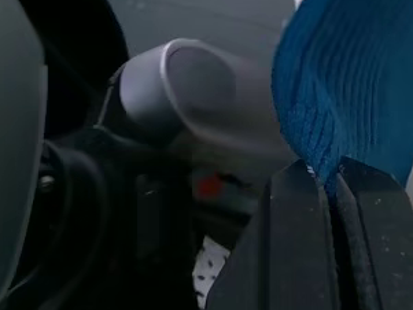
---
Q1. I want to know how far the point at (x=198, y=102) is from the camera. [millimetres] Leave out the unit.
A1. 378

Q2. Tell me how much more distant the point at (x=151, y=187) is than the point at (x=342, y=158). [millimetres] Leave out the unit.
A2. 229

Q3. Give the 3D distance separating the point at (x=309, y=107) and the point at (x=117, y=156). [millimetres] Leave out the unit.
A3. 236

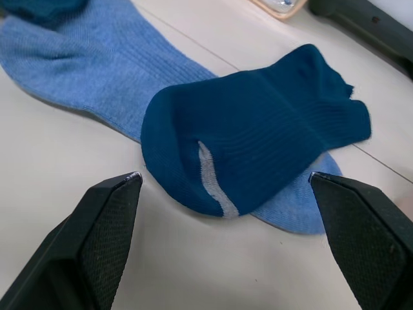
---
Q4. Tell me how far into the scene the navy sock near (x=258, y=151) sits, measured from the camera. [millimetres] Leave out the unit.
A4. 142

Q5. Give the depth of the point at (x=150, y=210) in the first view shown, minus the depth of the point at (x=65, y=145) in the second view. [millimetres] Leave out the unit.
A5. 196

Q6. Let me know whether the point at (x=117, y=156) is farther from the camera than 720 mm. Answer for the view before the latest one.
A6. nope

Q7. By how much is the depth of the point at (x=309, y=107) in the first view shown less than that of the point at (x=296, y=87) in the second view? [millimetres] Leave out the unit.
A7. 113

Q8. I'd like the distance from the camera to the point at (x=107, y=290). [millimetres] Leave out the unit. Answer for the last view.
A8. 68

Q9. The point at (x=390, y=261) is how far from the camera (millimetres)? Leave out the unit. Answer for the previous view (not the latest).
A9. 63

